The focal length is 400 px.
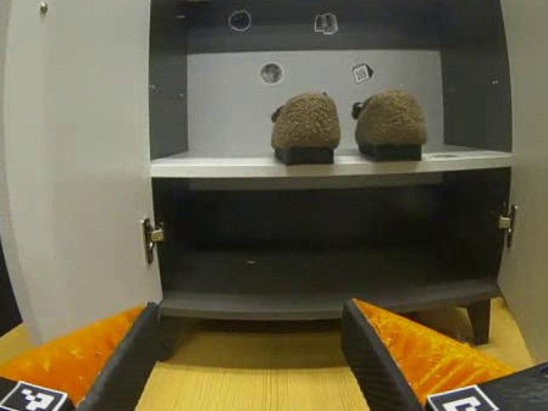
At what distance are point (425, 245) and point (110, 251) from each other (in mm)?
565

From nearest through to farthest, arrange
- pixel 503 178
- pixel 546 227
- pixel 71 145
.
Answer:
pixel 71 145
pixel 546 227
pixel 503 178

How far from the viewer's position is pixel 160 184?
1.779 ft

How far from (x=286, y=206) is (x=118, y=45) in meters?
0.468

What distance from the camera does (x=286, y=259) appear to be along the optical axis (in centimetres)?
66.8

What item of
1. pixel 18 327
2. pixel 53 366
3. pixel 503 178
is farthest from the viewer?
pixel 18 327

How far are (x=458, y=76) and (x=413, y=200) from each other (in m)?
0.288

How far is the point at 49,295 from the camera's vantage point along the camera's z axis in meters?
0.259

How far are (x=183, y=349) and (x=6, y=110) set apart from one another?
487 millimetres

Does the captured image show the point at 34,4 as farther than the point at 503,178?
No

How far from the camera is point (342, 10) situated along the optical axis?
0.679 metres

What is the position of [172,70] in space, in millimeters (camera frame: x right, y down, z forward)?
(-178, -262, 622)

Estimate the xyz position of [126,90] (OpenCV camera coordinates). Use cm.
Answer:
(-17.0, -14.4, 40.5)

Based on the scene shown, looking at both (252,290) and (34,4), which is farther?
(252,290)

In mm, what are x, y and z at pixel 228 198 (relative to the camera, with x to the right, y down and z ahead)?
(-86, -15, 744)

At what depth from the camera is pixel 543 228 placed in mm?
373

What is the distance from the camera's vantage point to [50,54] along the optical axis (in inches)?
9.71

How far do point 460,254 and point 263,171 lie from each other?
1.328ft

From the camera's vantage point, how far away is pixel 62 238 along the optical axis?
284 millimetres

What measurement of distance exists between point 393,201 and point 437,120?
8.69 inches

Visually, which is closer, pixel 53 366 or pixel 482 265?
pixel 53 366

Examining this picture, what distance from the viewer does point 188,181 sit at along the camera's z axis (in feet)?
2.404

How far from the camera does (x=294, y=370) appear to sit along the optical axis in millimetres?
525
